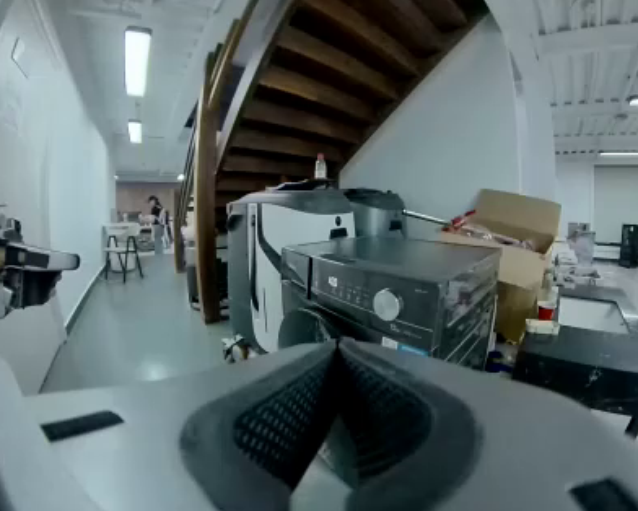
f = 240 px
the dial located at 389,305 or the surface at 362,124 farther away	The surface at 362,124.
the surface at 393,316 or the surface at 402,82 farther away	The surface at 402,82.
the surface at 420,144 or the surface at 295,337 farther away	The surface at 420,144.
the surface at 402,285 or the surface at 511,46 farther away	The surface at 511,46.
